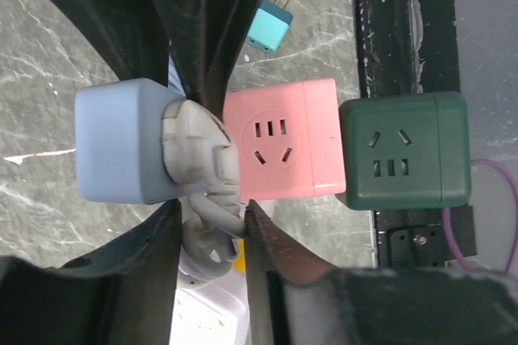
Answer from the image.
- Where should a robot be, left or right of the plug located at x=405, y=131, to pull it away from the side edge of the picture it's nearest? Format: JSON
- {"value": "left"}
- Imagine wiping the image blank with a sideways stroke beginning at the right border. Does the plug vanish ahead of the centre point? Format: JSON
- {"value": "yes"}
- Suppose a laser rangefinder on the camera measures both. Which reflection returns sooner, the blue cube socket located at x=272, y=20 or the pink power strip? Format: JSON
- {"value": "the pink power strip"}
